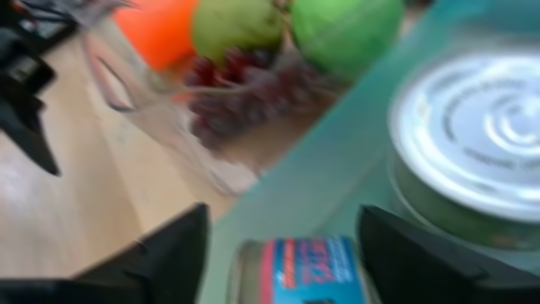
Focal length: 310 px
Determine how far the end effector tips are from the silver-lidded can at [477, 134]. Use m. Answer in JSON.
{"result_m": 0.072}

